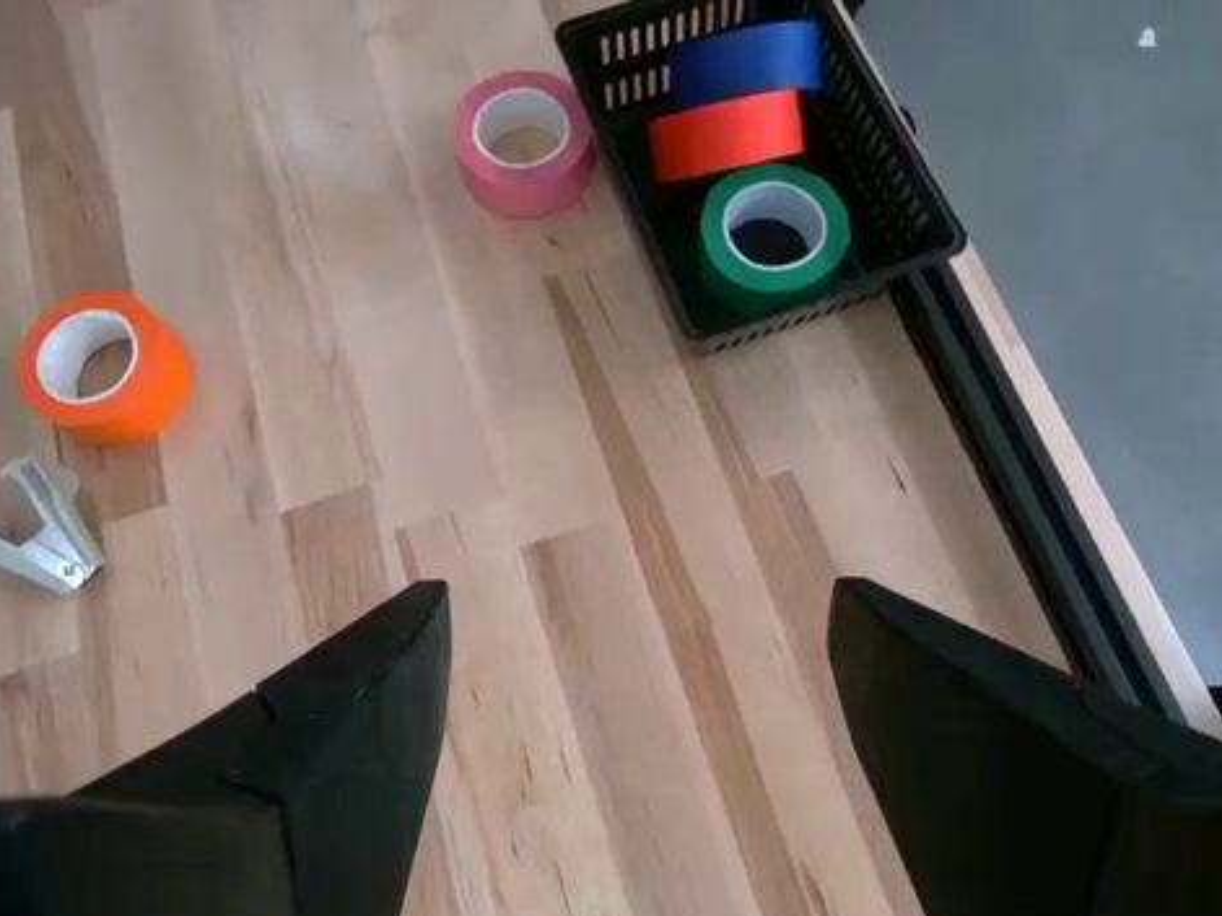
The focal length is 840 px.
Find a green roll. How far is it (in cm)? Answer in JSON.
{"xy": [769, 193], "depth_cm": 34.9}
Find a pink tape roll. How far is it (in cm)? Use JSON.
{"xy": [525, 99], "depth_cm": 37.9}
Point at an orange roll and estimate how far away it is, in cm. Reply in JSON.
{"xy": [118, 416], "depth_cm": 33.8}
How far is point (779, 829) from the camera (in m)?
0.302
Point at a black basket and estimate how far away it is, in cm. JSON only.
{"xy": [618, 42], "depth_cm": 36.0}
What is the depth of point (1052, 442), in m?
0.331
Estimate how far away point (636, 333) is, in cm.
36.3
